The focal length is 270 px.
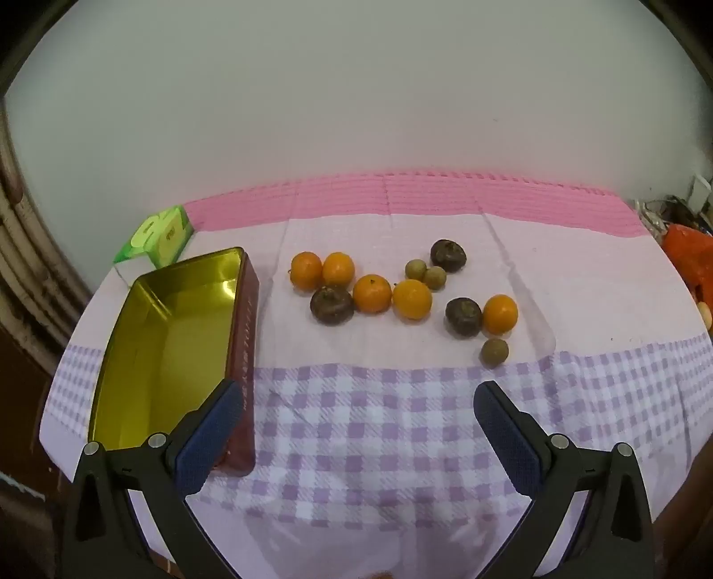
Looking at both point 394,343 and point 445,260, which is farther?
point 445,260

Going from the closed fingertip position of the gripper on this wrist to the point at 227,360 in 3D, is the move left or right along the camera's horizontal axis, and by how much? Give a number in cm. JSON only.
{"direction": "left", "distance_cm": 10.3}

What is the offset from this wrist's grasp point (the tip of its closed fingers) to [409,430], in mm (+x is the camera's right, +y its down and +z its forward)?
(41, 66, 67)

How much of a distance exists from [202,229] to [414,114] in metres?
0.43

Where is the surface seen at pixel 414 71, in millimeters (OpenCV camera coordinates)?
(94, -384, 329)

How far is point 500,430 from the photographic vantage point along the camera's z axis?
0.08 metres

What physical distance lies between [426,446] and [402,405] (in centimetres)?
4.0

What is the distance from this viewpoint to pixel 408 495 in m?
0.16

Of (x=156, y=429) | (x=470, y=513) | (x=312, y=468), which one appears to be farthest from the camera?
(x=156, y=429)

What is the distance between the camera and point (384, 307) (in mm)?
274

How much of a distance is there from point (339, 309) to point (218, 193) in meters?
0.45

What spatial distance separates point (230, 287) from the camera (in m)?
0.32

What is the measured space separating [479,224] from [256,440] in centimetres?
38.7

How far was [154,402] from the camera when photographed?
222 millimetres

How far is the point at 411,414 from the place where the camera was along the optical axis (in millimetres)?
207

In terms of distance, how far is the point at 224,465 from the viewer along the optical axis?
151mm

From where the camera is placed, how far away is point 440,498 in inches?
5.93

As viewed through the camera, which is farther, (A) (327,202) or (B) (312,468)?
(A) (327,202)

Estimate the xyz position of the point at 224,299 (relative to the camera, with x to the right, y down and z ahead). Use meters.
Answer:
(-0.163, -0.004, 0.308)

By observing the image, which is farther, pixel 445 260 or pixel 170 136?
pixel 170 136

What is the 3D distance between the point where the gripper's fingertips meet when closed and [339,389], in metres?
0.09

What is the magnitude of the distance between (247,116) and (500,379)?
556 millimetres

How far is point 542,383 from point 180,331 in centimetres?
39.7

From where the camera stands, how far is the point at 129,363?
241mm

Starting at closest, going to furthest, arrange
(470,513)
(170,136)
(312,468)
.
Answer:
1. (470,513)
2. (312,468)
3. (170,136)

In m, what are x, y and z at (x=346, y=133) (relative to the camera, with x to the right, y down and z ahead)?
(-0.020, -0.305, 0.427)

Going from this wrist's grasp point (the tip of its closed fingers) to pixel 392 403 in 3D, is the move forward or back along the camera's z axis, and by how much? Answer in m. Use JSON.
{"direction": "forward", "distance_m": 0.080}
